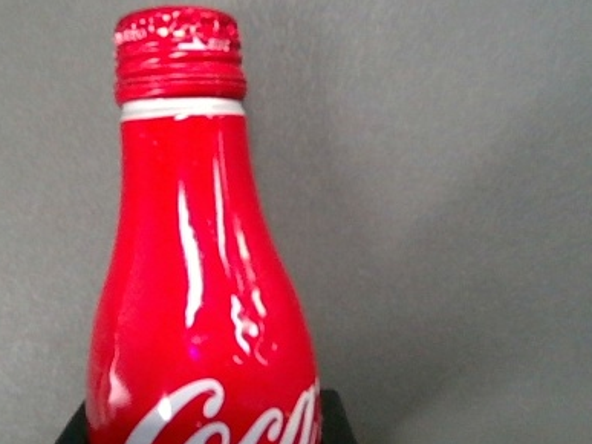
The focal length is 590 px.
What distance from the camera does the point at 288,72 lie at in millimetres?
155

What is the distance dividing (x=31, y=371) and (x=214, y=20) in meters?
0.109

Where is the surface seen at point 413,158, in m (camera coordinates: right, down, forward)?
(0.030, -0.017, 0.157)

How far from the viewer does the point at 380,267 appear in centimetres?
15.9

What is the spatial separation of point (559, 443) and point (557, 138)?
0.267ft

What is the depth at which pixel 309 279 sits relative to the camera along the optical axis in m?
0.159

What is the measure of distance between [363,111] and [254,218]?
0.177 feet

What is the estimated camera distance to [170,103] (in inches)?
4.41

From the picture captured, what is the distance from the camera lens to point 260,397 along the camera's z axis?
0.107 metres

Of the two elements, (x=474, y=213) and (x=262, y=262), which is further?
(x=474, y=213)

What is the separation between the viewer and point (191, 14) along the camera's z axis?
11.3cm

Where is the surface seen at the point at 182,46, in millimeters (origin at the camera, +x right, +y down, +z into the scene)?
(-22, -34, 112)

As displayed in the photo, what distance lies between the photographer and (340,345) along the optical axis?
160 mm

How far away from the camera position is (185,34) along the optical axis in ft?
0.368

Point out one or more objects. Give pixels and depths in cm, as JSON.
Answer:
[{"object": "coke bottle", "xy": [204, 354], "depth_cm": 10.5}]

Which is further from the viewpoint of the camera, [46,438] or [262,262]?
[46,438]

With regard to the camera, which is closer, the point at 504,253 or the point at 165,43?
the point at 165,43

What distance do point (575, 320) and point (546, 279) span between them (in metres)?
0.014
